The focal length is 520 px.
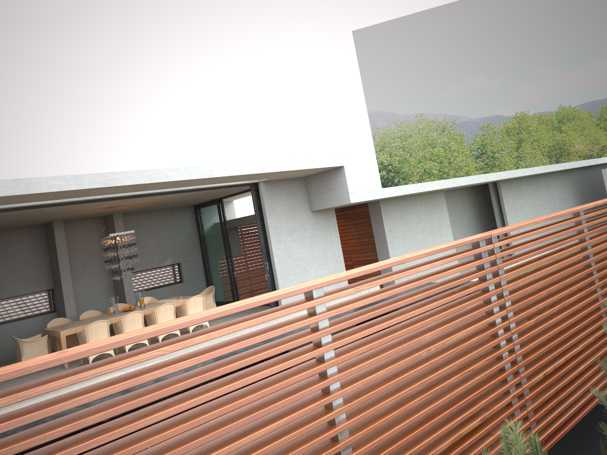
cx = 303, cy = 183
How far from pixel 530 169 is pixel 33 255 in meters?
16.2

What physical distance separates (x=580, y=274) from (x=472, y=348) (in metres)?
1.86

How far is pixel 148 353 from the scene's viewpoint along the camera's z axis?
222 cm

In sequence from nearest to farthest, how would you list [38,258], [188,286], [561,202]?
[38,258], [188,286], [561,202]

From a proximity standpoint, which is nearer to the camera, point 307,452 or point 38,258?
point 307,452

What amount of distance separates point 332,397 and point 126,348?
9.14 meters

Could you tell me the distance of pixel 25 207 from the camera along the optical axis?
9559 millimetres

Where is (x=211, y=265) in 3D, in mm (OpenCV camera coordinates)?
(-2875, 2562, 16446)

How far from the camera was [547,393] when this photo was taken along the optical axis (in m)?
4.25

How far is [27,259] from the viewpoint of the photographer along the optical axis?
44.6ft

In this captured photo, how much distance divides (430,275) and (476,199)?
1899 centimetres

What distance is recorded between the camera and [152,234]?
15.9 m

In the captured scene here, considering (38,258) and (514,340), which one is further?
(38,258)

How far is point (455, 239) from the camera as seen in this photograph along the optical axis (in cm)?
2012

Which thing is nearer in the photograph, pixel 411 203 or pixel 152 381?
pixel 152 381

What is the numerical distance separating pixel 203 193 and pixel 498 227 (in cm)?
1236

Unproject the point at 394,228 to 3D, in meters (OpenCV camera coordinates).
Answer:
(2.73, 1.36, 15.70)

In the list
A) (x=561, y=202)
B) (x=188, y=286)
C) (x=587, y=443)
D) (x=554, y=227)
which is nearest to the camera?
(x=554, y=227)

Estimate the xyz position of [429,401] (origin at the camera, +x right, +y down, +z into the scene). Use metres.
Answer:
(0.82, 1.41, 3.40)

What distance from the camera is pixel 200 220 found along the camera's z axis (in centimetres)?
1676

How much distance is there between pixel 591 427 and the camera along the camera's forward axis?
6.79m

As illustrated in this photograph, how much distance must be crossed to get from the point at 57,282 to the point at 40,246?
110 cm

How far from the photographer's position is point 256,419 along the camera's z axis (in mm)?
2502
